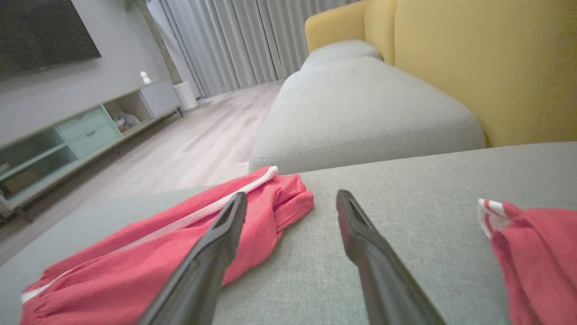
Given the low open-shelved media cabinet at pixel 67,140 and the long sofa at pixel 360,113, the farther one from the lens is the low open-shelved media cabinet.
Between point 75,141 and point 253,107, the nearer to the camera turns out to be point 75,141.
Of the two, point 235,79 and point 442,63, the farther is point 235,79.
The distance from the camera to point 212,66 is 3.47 m.
Point 302,177 sits 0.36 m from the camera.
The estimated distance from the long sofa at pixel 360,113 to the low open-shelved media cabinet at pixel 67,140 is 2.14 m.
The distance from point 75,141 to point 302,177 is 2.14 m.
Point 335,34 is at a depth of 2.32 m.
